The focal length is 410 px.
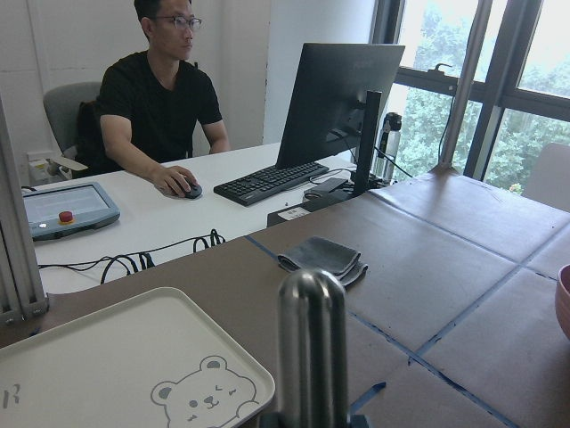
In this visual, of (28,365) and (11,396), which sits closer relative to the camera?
(11,396)

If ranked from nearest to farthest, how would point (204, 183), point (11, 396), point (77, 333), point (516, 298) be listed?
point (11, 396), point (77, 333), point (516, 298), point (204, 183)

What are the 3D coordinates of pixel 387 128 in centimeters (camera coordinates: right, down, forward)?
(33.3, -28.5, 134.9)

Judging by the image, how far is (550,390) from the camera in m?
0.54

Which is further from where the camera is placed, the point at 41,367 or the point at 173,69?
the point at 173,69

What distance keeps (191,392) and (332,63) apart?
2.706 feet

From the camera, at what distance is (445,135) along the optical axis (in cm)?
125.5

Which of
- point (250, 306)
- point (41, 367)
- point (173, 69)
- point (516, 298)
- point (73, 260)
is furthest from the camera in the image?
point (173, 69)

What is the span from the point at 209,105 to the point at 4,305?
129.5 centimetres

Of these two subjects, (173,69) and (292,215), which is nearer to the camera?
(292,215)

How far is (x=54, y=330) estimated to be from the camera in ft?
1.80

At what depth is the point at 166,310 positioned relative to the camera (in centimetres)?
61.6

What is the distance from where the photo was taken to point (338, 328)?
0.12m

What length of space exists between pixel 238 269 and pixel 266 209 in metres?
0.48

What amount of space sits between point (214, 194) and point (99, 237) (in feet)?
1.22

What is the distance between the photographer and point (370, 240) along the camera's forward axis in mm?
868

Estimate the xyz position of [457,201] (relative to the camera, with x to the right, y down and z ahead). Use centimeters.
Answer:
(45.5, -3.8, 109.8)

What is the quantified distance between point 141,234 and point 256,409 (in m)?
0.65

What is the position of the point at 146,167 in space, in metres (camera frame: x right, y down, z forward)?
(-0.441, -0.156, 1.316)

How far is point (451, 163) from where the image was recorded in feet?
4.23

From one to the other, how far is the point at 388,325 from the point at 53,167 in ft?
5.47

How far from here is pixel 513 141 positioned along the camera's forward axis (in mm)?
2457

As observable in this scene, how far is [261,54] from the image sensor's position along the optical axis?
2255 millimetres
